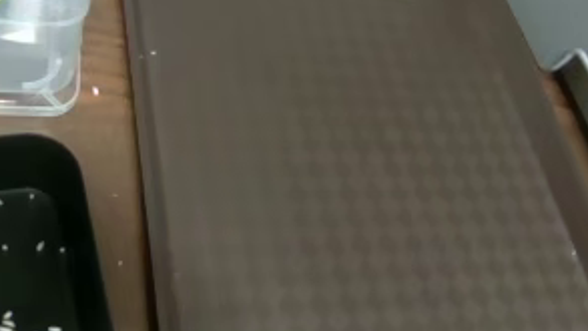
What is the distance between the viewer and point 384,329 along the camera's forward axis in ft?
1.243

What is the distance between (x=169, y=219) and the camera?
0.363m

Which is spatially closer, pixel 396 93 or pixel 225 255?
pixel 225 255

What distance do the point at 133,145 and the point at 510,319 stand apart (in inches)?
9.76

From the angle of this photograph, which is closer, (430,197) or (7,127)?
(7,127)

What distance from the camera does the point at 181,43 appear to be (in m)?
0.434

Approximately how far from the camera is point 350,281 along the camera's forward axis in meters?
0.387

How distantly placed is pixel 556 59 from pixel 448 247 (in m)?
0.201

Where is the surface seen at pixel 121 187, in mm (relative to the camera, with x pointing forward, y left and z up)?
(365, 99, -12)

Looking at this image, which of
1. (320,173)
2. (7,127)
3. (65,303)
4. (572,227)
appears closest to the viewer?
(65,303)

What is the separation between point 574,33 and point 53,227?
0.404 metres

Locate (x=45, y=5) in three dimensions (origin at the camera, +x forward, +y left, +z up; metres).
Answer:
(0.304, 0.120, 0.078)

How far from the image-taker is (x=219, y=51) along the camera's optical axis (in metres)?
0.442

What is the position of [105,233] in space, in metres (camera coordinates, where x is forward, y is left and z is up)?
(0.346, 0.104, -0.037)

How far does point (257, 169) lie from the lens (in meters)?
0.403

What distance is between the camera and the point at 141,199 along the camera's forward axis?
366mm

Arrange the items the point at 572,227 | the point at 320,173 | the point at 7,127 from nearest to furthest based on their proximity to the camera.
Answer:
the point at 7,127 < the point at 320,173 < the point at 572,227

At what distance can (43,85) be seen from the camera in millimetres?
358

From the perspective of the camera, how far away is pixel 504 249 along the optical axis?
0.441 metres

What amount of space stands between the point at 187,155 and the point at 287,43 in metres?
0.126

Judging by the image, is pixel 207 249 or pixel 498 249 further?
pixel 498 249

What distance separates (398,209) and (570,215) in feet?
0.416

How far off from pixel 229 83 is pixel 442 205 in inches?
6.17
